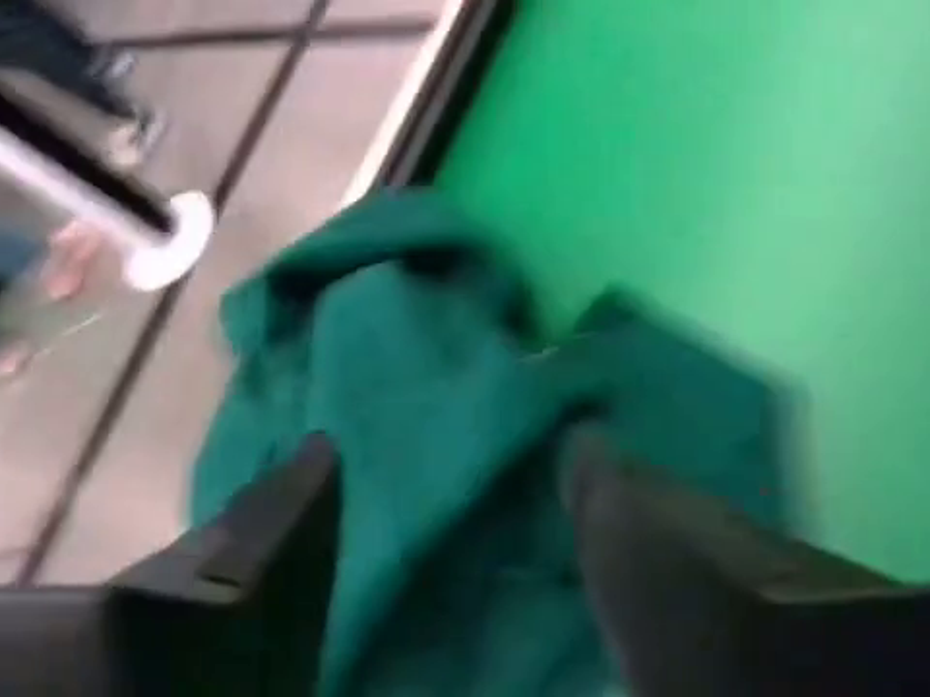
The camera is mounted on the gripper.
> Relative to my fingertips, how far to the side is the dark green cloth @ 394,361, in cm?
1.0 cm left
